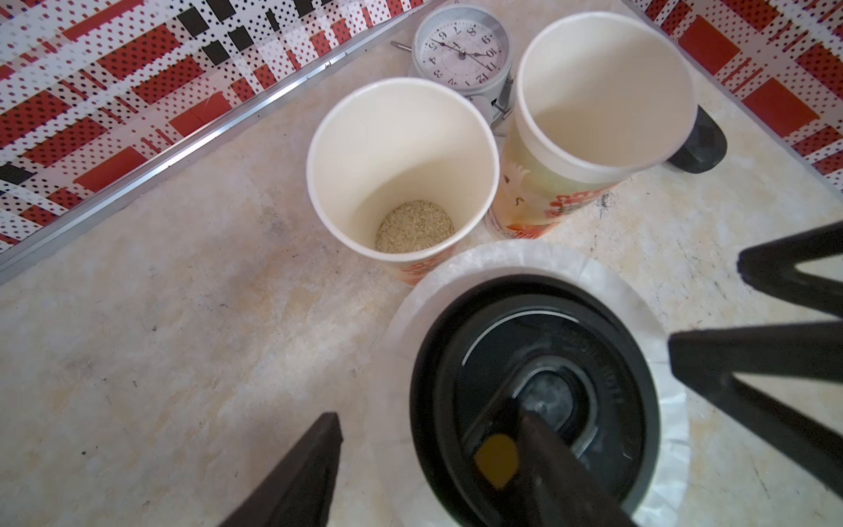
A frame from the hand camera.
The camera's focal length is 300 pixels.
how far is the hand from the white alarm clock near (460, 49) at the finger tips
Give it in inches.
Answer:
13.0 in.
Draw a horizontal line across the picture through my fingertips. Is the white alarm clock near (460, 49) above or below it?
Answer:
Above.
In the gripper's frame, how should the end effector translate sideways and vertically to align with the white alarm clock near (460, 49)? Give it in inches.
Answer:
1.4 in to the right, 5.2 in up.
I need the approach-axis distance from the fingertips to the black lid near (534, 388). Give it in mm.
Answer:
7 mm.
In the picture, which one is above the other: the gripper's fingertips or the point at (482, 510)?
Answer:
The gripper's fingertips.
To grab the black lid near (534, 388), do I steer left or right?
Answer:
Right.
